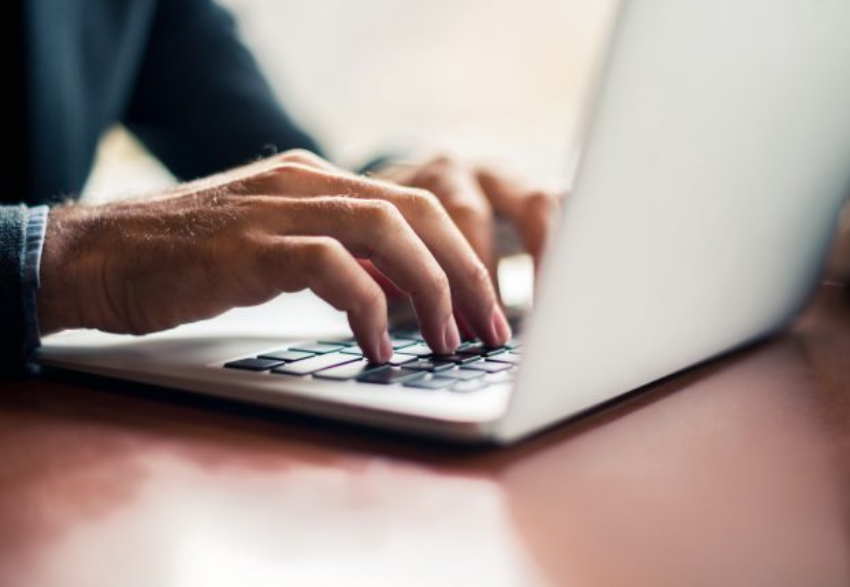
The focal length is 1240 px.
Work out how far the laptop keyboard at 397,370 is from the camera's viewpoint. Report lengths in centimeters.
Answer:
47 cm.
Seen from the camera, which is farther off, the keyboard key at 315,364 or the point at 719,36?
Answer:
The keyboard key at 315,364.
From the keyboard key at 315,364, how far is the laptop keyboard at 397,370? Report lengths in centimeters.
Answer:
3 cm.
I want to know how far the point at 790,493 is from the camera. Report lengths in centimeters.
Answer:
39 cm.
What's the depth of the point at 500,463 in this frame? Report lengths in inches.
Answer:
16 in.
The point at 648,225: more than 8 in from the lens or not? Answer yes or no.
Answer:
Yes.
